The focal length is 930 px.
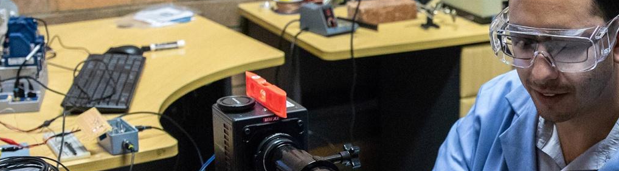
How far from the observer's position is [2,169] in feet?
3.91

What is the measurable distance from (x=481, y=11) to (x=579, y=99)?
1.55 m

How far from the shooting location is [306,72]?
3.24 meters

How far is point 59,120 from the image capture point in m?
2.04

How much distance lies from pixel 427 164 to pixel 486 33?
504mm

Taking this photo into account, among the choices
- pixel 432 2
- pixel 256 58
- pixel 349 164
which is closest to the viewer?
pixel 349 164

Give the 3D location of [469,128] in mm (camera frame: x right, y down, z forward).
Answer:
(272, 73, 1577)

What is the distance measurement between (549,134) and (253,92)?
19.6 inches

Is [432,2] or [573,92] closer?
[573,92]

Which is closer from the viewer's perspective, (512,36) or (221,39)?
(512,36)

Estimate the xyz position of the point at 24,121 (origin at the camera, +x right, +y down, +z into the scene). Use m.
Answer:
(-0.60, 0.08, 2.04)

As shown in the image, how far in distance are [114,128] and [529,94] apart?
0.85 meters

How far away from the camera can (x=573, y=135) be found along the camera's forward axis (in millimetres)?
1430

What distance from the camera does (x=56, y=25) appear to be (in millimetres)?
3078

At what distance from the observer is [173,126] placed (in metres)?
2.92

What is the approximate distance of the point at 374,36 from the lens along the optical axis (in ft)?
8.89

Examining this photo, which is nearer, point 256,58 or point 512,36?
point 512,36

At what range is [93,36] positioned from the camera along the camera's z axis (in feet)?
9.39

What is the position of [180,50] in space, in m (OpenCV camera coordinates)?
(-0.35, -0.10, 2.64)

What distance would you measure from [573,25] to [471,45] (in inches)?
58.0

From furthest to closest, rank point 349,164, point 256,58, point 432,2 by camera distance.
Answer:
point 432,2 > point 256,58 > point 349,164

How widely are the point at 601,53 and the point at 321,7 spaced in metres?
1.54

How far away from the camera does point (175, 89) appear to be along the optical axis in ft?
7.35
